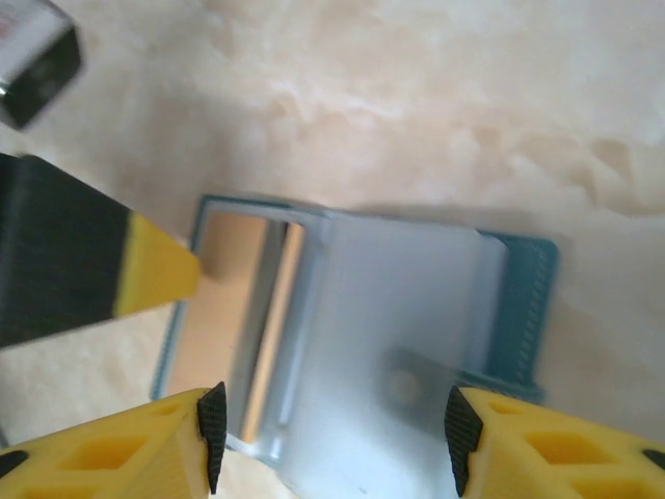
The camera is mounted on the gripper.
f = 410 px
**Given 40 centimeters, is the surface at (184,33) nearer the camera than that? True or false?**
True

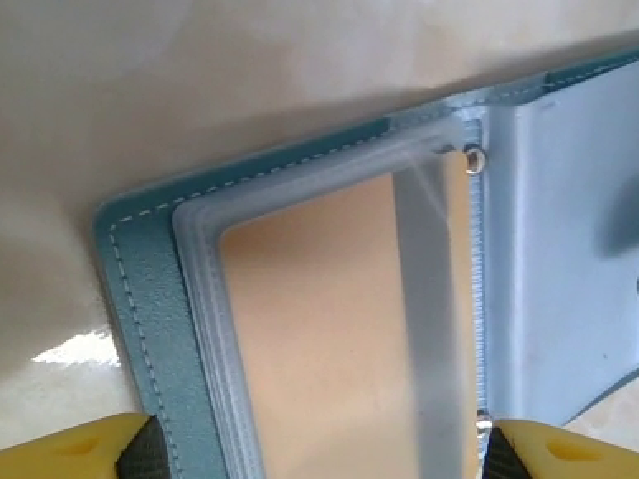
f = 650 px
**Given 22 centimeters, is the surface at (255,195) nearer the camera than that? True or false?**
True

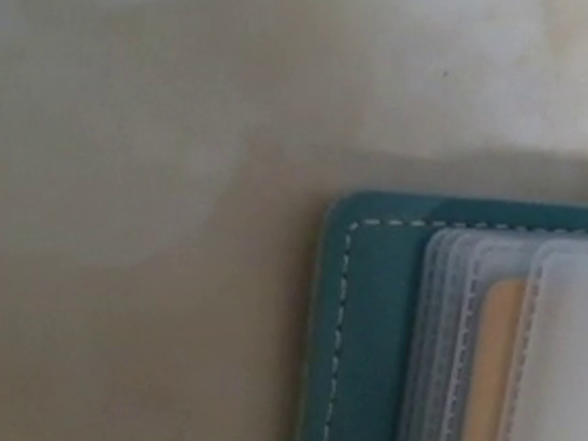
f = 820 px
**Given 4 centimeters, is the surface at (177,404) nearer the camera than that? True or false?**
False

